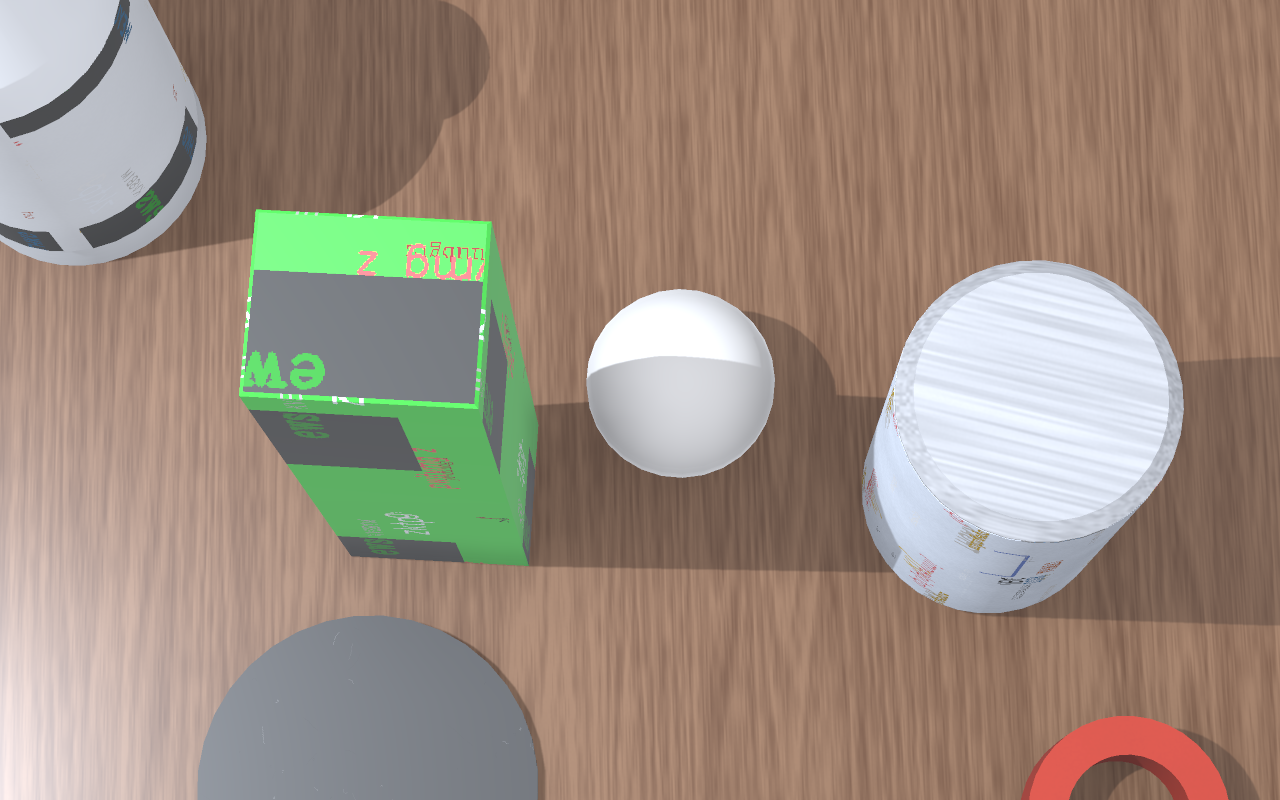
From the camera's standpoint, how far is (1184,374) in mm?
757

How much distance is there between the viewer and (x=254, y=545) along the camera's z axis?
2.460ft

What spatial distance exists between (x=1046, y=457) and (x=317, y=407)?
17.1 cm

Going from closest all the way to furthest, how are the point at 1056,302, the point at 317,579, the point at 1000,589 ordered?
the point at 1056,302
the point at 1000,589
the point at 317,579

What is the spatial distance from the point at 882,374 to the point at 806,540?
0.051m

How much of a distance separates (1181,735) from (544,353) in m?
0.198

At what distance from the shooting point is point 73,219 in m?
0.726

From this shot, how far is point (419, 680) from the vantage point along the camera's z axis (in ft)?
2.419

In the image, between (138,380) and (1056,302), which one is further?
(138,380)

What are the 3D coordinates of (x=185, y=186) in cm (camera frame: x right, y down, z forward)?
(-12.4, -5.8, 76.1)

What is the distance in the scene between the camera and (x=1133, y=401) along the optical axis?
63.1 cm

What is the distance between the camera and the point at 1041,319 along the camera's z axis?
63.5cm

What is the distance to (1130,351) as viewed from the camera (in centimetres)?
63.3

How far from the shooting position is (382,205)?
77.0 cm

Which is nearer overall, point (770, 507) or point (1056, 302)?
point (1056, 302)

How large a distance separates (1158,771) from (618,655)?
14.5 cm

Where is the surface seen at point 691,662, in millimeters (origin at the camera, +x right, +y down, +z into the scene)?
(14, 70, 741)

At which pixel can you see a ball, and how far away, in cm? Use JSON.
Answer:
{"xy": [680, 383], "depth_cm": 70.8}
